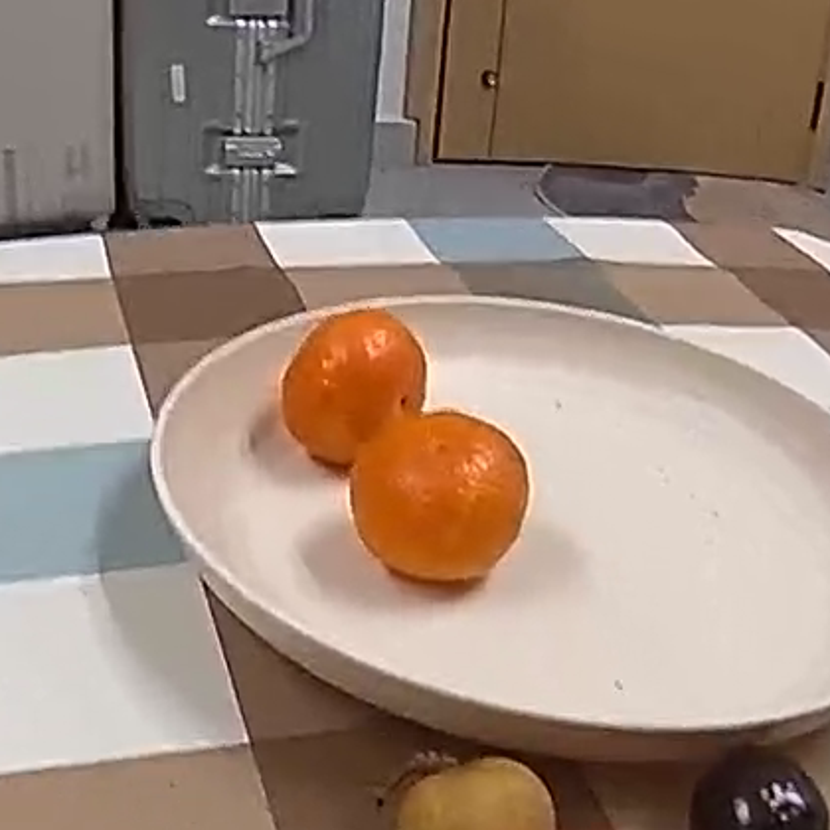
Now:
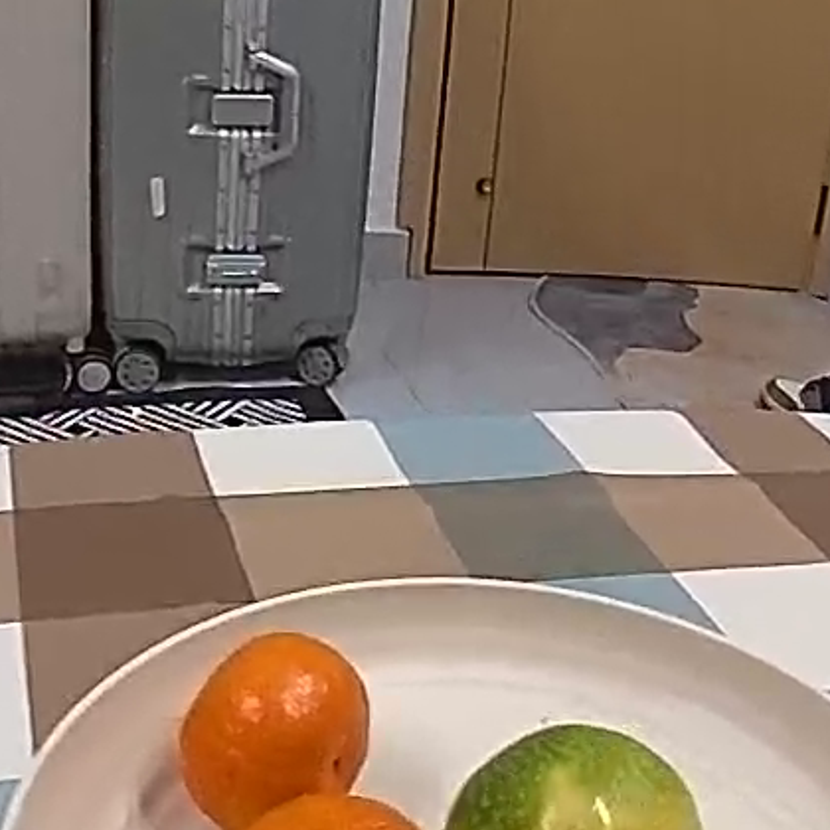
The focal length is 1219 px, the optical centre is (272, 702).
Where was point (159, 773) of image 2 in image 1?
[263, 419]
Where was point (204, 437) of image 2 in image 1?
[264, 229]
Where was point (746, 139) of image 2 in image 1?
[743, 37]
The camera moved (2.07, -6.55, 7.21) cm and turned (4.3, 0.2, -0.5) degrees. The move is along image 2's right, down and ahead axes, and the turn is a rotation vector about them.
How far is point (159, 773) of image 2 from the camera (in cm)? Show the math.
Same point in image 1: (263, 419)
Lens distortion: small
With the camera's turn undone = (263, 419) rotated by (-4.3, -0.2, 0.5) degrees = (261, 514)
Disparity in y = 514 − 773 = -259 px
Pixels from centre = 514 − 702 = -188 px
Depth = (focal length × move down − pixels from centre × move ahead) / disparity = (1219 × (-6.55) − (-188) × 7.21) / (-259) = (-7984.45 − (-1355.48)) / (-259) = -6628.97 / (-259) = 25.6 cm
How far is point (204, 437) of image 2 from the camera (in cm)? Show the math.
Same point in image 1: (264, 229)
Lens distortion: too large to triangulate
Estimated depth ≈ 41.5 cm
